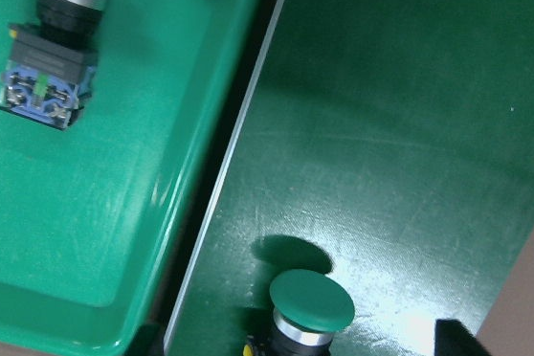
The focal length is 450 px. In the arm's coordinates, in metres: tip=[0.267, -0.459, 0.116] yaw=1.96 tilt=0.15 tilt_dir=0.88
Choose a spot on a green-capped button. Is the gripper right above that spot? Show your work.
Green-capped button: at (309, 298)
Going straight down, the gripper lands at: (282, 273)
Error right in the picture: about 0.011 m
Error up in the picture: about -0.009 m
Picture right, in the arm's axes = (cos(yaw), sin(yaw)) = (cos(1.96), sin(1.96)) = (-0.379, 0.925)
Picture up, in the arm's axes = (-sin(yaw), cos(yaw)) = (-0.925, -0.379)
Move = error right * picture right + error up * picture up = 0.011 * (-0.379, 0.925) + (-0.009) * (-0.925, -0.379) = (0.004, 0.014) m
Goal = tip + move = (0.267, -0.459) + (0.004, 0.014) = (0.271, -0.445) m
Length of the move = sqrt(0.004^2 + 0.014^2) = 0.015 m
Lined up (within 0.02 m)? 0.015 < 0.02, so yes
